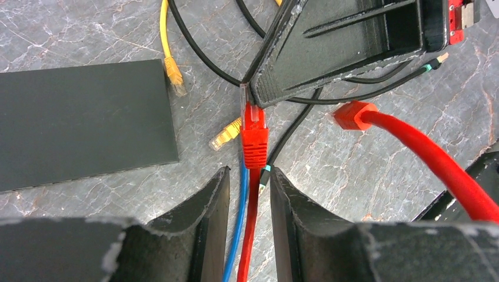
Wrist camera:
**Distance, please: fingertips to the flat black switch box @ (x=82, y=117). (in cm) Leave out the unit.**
16.8

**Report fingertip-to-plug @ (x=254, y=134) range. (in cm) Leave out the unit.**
3.5

